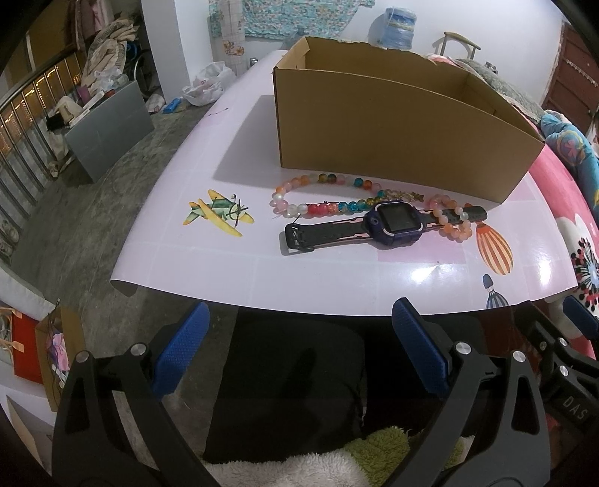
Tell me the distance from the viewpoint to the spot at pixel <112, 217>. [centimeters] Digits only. 80.0
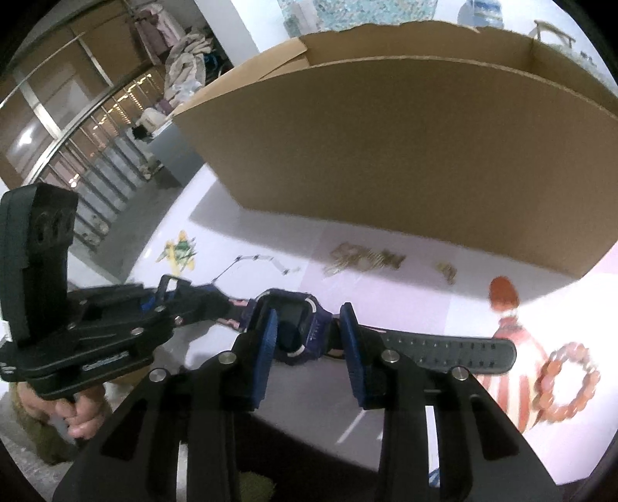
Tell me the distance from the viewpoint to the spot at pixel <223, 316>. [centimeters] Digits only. 15.0
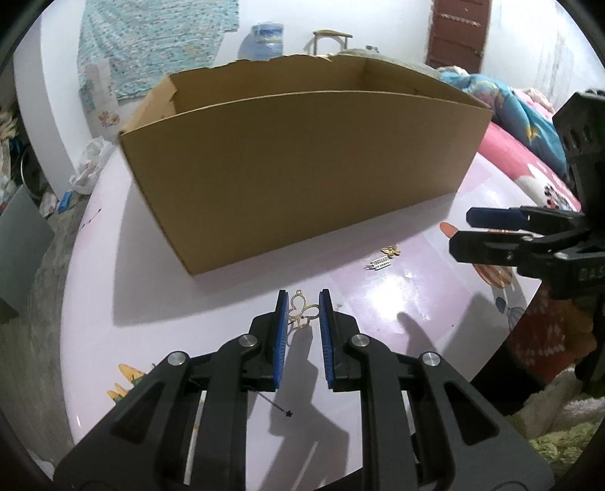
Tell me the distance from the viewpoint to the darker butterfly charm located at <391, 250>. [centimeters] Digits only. 17.4
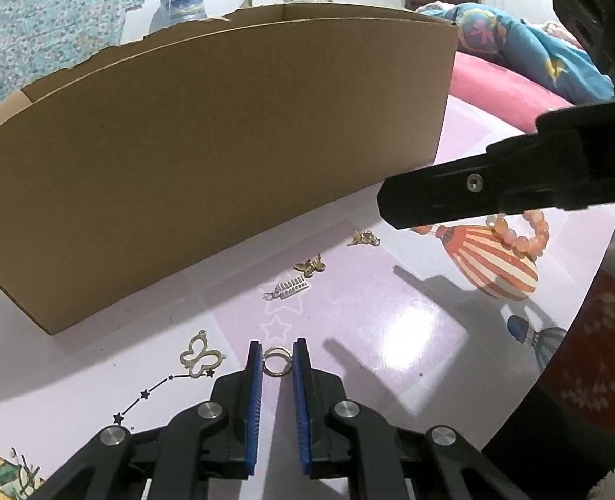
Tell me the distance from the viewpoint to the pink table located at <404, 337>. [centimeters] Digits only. 13.2
